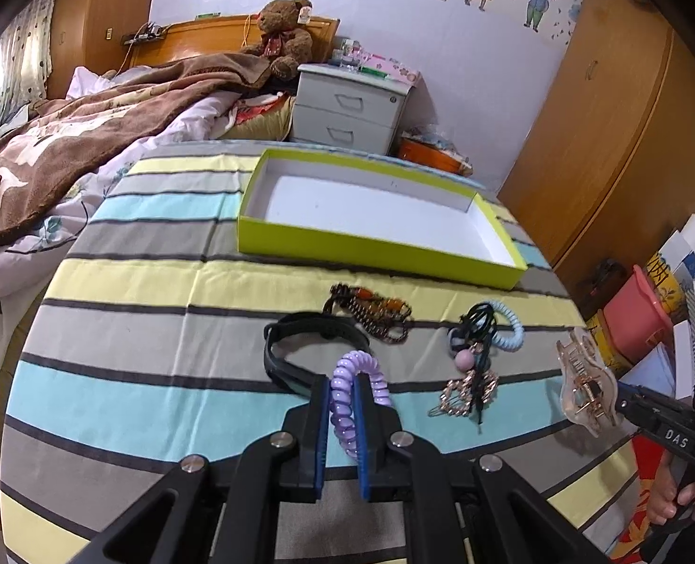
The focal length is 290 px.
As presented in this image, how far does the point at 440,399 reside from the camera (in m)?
0.17

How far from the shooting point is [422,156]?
118.0 cm

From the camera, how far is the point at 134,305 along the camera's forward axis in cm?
16.4

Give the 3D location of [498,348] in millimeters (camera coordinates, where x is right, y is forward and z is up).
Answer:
(130, 219, -54)

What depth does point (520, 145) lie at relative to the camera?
3.896 ft

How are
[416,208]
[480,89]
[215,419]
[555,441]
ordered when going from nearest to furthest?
[215,419], [555,441], [416,208], [480,89]

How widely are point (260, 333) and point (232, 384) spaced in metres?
0.04

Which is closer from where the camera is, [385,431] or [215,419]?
[385,431]

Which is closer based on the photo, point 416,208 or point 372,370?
point 372,370

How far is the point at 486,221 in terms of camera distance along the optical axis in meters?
0.33

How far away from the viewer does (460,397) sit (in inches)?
7.02

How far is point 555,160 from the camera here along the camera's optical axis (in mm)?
804

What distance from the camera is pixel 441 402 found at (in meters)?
0.17

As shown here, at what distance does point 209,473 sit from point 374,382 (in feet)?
0.31

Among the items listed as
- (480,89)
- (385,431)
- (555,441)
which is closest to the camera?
(385,431)

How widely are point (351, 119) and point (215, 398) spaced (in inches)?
41.22

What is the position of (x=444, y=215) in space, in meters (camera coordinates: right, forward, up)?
(0.122, 0.347, 0.086)

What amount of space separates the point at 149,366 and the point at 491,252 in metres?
0.35

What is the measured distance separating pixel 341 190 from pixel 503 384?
0.26m

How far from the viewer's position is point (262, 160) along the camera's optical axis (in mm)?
284

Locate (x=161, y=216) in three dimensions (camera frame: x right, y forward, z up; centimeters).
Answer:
(-17.7, 23.2, 6.7)

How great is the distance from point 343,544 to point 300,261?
0.653 ft

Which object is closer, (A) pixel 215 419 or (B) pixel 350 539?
(B) pixel 350 539
